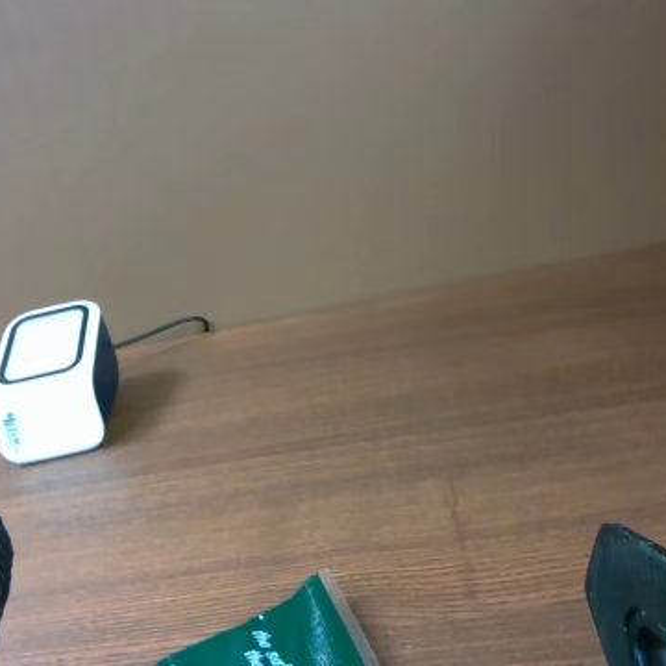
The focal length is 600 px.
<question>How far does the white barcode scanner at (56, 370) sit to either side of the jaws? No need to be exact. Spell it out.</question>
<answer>Left: nineteen centimetres</answer>
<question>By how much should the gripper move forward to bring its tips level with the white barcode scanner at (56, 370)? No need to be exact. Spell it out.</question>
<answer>Thirty-four centimetres</answer>
